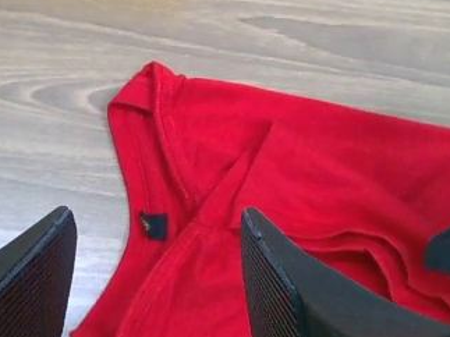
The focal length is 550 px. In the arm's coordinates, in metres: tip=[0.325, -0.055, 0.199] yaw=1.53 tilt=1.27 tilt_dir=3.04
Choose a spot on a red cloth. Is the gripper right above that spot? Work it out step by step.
Red cloth: at (358, 184)
Going straight down, the gripper lands at: (112, 302)
Offset right in the image ≈ 0.155 m
Offset up in the image ≈ 0.075 m
Image right, in the arm's axes = (cos(yaw), sin(yaw)) = (cos(1.53), sin(1.53)) = (0.041, 0.999)
Image up, in the arm's axes = (-sin(yaw), cos(yaw)) = (-0.999, 0.041)
Move = offset right × image right + offset up × image up = 0.155 × (0.041, 0.999) + 0.075 × (-0.999, 0.041) = (-0.069, 0.158) m
New position = tip + move = (0.325, -0.055) + (-0.069, 0.158) = (0.256, 0.103) m
Length of the move = √((-0.069)² + 0.158²) = 0.172 m
Lined up (within 0.02 m)? 0.172 ≥ 0.02, so no
